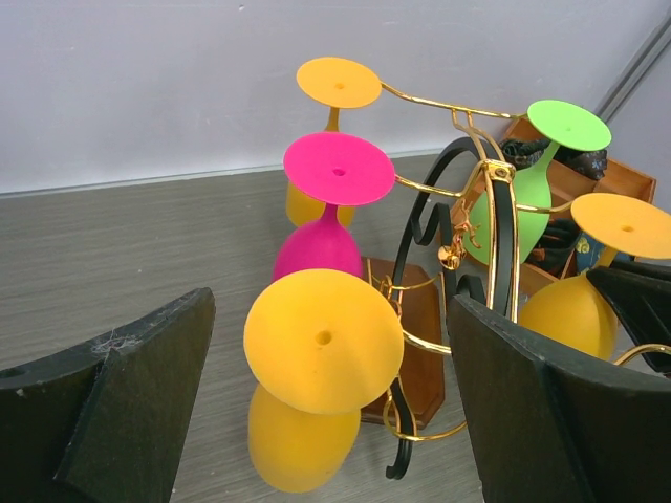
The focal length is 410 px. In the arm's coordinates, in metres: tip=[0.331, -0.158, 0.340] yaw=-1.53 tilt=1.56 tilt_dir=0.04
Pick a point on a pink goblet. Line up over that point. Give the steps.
Pink goblet: pixel (339, 168)
Spot straight below the gripper: (315, 358)
Gap right in the image: about 0.011 m
Gap up in the image: about 0.142 m
Image right, in the arm's axes = (cos(yaw), sin(yaw)) = (cos(-1.53), sin(-1.53)) = (0.041, -0.999)
Image up, in the arm's axes = (-sin(yaw), cos(yaw)) = (0.999, 0.041)
Move = gap right * image right + gap up * image up = 0.011 * (0.041, -0.999) + 0.142 * (0.999, 0.041) = (0.142, -0.005) m
Target = tip + move = (0.331, -0.158) + (0.142, -0.005) = (0.473, -0.163) m
Length of the move = sqrt(0.142^2 + (-0.005)^2) = 0.142 m
Lined up already (within 0.02 m)? 0.142 >= 0.02, so no
